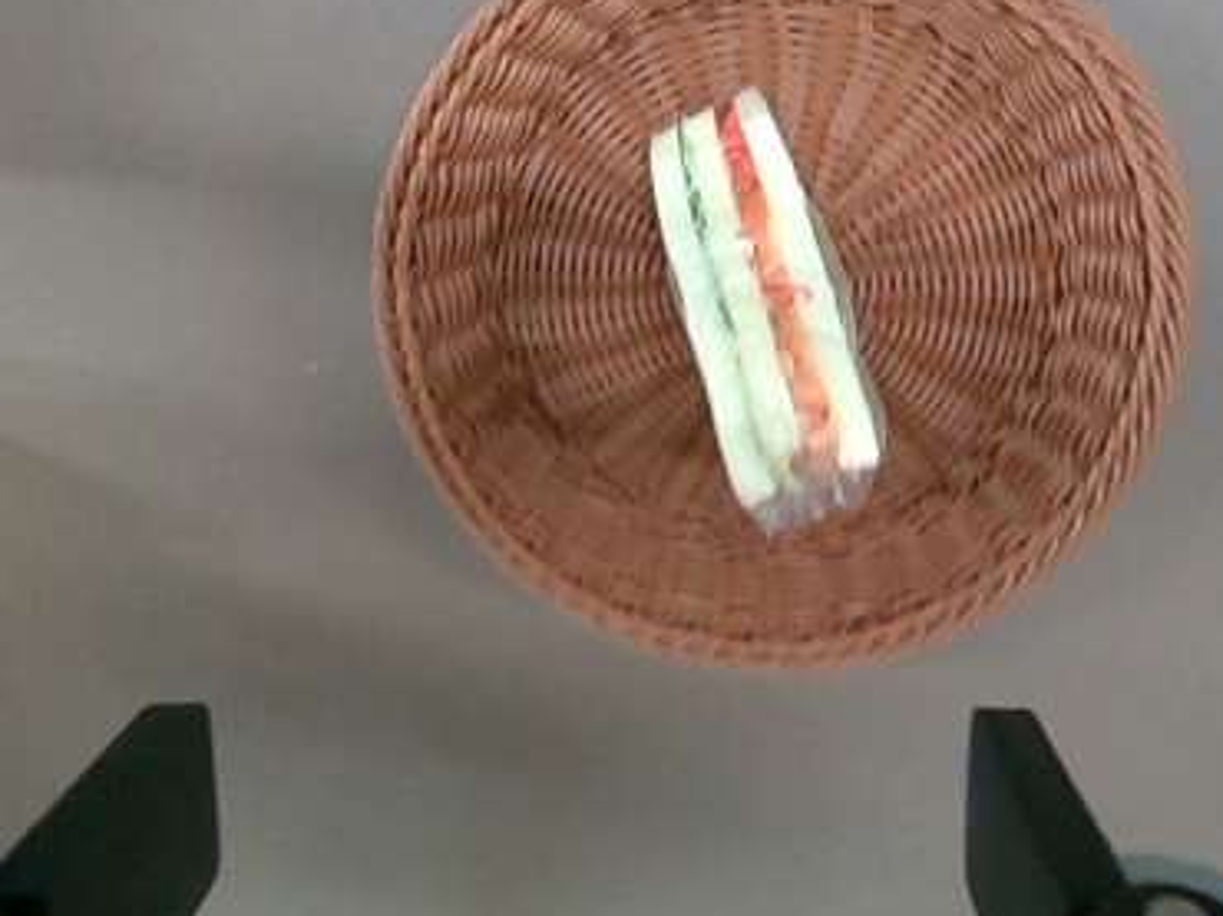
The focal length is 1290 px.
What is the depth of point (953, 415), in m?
0.51
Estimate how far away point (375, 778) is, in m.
0.58
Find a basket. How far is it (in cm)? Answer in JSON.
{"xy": [970, 124], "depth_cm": 48.1}
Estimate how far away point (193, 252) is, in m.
0.52
